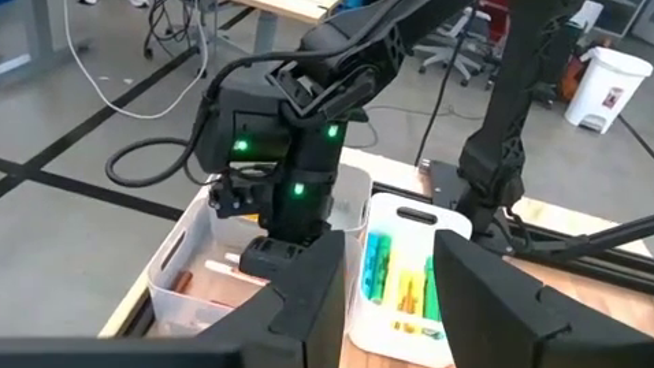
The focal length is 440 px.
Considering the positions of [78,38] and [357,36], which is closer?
[357,36]

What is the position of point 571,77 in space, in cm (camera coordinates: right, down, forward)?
(207.0, -90.4, 360.2)

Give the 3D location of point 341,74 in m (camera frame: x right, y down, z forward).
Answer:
(0.013, -0.093, 0.374)

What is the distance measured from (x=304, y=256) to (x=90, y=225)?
178.2 centimetres

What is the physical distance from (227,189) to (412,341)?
0.241m

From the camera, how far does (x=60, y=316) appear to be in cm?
134.5

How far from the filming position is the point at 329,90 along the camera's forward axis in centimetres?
36.7

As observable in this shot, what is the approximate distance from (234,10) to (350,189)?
3398mm

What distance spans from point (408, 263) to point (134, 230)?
1.358 m

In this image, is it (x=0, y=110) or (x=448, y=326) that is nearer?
(x=448, y=326)

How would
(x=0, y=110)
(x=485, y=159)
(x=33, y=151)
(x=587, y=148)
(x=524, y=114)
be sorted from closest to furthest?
(x=524, y=114), (x=485, y=159), (x=33, y=151), (x=0, y=110), (x=587, y=148)

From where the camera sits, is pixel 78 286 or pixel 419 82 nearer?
pixel 78 286

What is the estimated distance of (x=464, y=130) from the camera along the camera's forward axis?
2991 mm

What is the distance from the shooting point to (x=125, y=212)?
1.736 m

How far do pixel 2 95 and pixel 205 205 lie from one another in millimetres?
2218

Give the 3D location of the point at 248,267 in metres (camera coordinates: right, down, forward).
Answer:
(-0.065, 0.069, 0.376)

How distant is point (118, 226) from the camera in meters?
1.674

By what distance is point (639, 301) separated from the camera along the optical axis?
642 millimetres

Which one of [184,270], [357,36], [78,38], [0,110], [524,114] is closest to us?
[357,36]

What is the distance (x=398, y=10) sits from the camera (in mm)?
388

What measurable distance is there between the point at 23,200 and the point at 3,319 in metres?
0.527

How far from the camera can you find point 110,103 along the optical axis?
230.6 cm

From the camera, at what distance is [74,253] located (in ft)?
5.034
